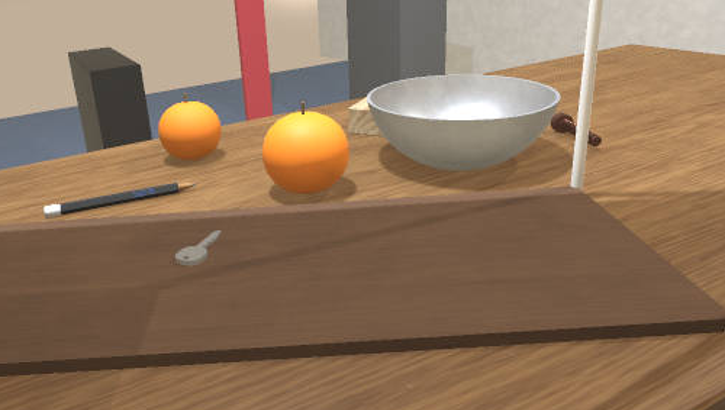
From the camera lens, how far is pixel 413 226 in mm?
424

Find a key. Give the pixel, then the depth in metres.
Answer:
(197, 251), 0.388 metres

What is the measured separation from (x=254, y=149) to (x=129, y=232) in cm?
21.0

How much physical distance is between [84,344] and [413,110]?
1.323ft

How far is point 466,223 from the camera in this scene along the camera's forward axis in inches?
16.81

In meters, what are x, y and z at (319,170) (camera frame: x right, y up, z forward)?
(-0.034, 0.027, 0.467)

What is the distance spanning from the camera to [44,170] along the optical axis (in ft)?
1.872

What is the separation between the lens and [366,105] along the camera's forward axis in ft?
2.117

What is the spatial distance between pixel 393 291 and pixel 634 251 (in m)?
0.152

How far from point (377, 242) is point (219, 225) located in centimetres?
11.7

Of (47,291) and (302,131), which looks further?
(302,131)

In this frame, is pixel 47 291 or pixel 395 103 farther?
pixel 395 103

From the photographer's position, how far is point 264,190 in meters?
0.509

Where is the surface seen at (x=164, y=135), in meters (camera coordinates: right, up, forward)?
(-0.189, 0.067, 0.557)

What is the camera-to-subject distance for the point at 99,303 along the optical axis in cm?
33.8

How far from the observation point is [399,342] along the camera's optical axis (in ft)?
1.019

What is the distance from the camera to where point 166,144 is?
0.561 m

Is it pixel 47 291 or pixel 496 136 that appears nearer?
pixel 47 291

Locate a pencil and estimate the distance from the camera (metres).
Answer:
[115,199], 0.483 metres

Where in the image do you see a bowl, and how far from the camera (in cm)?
(463, 102), 62.2 cm
